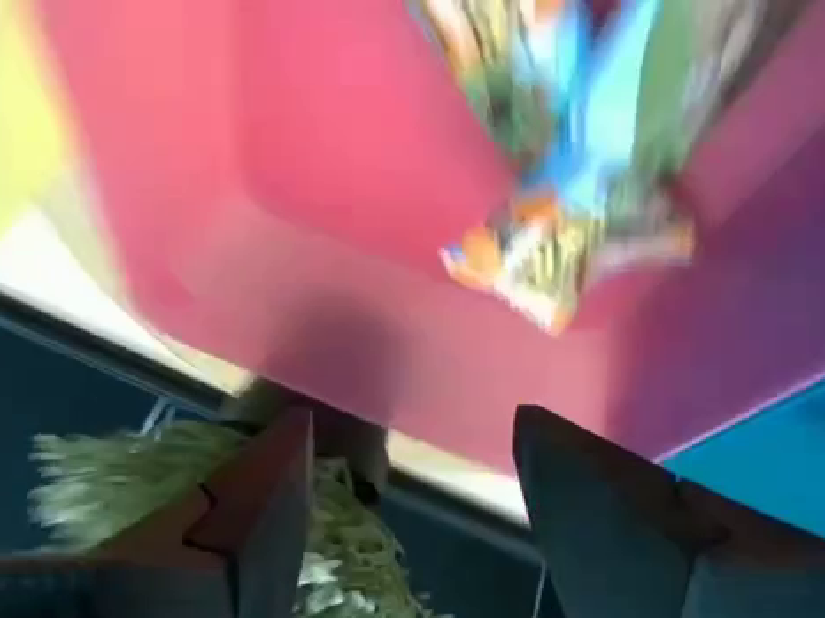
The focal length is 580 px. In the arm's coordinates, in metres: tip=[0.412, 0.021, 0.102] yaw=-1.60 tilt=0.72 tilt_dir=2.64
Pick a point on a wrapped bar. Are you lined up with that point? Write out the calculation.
Wrapped bar: at (565, 169)
Spot straight below the gripper: (510, 154)
Gap right in the image ≈ 0.014 m
Gap up in the image ≈ 0.008 m, ignoring height (the point only appears below the landing spot because of the viewpoint)
Image right, in the arm's axes = (cos(yaw), sin(yaw)) = (cos(-1.60), sin(-1.60)) = (-0.029, -1.000)
Image up, in the arm's axes = (-sin(yaw), cos(yaw)) = (1.000, -0.029)
Move = gap right × image right + gap up × image up = 0.014 × (-0.029, -1.000) + 0.008 × (1.000, -0.029) = (0.008, -0.014) m
Goal = tip + move = (0.412, 0.021) + (0.008, -0.014) = (0.420, 0.007) m
Distance to move = √(0.008² + (-0.014)²) = 0.016 m
Lined up (within 0.02 m)? 0.016 < 0.02, so yes
